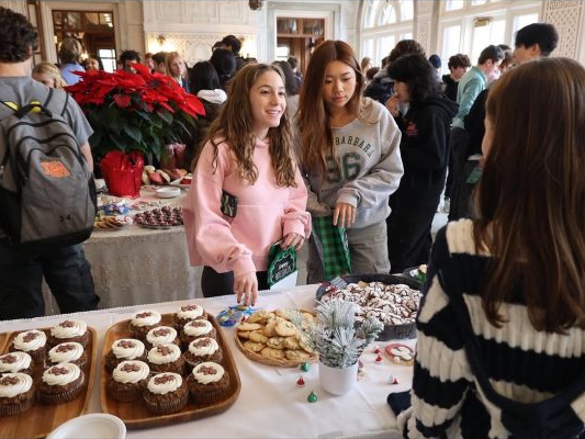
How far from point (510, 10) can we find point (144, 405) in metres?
9.29

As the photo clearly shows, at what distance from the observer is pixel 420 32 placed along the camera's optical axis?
11.1 meters

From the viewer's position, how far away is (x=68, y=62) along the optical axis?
4293 millimetres

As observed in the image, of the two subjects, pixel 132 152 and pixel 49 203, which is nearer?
pixel 49 203

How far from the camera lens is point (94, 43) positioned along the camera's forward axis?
1354 centimetres

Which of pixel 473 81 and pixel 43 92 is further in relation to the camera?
pixel 473 81

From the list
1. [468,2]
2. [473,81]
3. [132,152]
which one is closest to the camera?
[132,152]

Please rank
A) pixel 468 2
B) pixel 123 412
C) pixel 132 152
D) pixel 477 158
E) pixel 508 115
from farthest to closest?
pixel 468 2, pixel 477 158, pixel 132 152, pixel 123 412, pixel 508 115

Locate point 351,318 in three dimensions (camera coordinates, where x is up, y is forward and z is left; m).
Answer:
(-0.23, 1.11, -0.14)

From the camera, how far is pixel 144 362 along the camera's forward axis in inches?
45.7

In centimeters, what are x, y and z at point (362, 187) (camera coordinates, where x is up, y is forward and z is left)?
(13, 193, -28)

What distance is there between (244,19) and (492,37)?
6.99 m

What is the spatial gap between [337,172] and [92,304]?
115 centimetres

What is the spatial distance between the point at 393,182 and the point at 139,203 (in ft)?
4.46

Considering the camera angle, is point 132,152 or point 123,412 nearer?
point 123,412

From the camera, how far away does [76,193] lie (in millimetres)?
1726

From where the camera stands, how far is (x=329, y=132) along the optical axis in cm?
198

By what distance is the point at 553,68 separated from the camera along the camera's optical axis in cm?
73

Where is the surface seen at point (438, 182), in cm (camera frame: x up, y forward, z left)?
(22, 284, -86)

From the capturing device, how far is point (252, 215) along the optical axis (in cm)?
164

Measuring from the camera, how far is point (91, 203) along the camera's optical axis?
1.81 meters

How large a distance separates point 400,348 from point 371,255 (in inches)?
32.7

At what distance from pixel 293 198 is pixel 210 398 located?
0.88m
